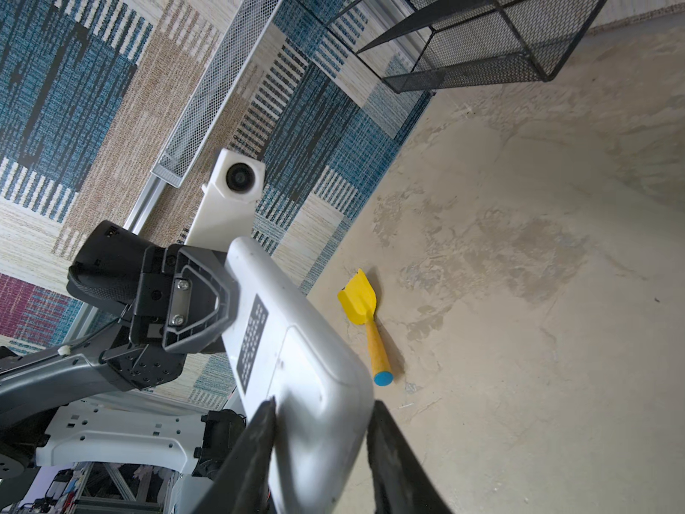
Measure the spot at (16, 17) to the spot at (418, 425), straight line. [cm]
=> 81.5 centimetres
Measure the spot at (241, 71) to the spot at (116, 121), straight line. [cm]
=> 26.4 centimetres
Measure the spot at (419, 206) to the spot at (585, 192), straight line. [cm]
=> 22.9 centimetres
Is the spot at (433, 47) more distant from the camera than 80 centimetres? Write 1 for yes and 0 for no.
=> 0
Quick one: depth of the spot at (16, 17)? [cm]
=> 42.1 centimetres
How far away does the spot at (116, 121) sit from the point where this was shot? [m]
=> 0.512 metres
